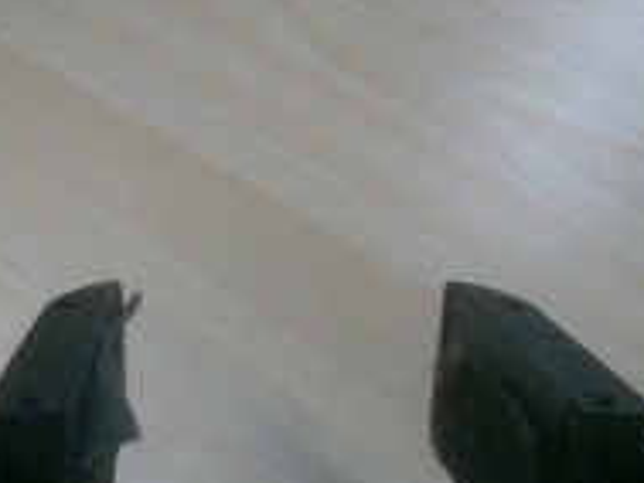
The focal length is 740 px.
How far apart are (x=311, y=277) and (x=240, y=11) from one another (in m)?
0.092

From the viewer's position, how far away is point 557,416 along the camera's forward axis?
0.234ft

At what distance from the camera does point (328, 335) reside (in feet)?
0.481

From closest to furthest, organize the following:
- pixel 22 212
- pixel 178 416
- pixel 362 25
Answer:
pixel 178 416 < pixel 22 212 < pixel 362 25

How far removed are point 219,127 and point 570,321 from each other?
90mm

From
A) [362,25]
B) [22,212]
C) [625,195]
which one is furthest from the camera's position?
[362,25]

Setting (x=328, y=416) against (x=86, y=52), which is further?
(x=86, y=52)

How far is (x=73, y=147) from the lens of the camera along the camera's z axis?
17.0 centimetres

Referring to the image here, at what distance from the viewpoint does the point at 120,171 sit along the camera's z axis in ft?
0.548

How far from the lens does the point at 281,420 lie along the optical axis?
0.439 feet

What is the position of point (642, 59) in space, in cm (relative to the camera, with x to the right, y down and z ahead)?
(8.2, -4.7, 21.1)

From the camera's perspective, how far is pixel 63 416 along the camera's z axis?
2.63 inches

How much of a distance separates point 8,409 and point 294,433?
7.3 centimetres

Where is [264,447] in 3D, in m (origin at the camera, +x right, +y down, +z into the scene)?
(-0.011, 0.037, 0.130)

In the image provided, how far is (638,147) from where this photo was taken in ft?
0.620

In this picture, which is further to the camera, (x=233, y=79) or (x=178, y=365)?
(x=233, y=79)

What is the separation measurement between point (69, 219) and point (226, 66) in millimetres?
63

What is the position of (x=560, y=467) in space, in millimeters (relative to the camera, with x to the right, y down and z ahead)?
(22, 21, 71)

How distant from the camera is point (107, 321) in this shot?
0.296 ft

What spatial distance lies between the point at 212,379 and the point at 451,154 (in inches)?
3.22

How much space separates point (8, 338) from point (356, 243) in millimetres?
75

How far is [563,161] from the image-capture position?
184 millimetres
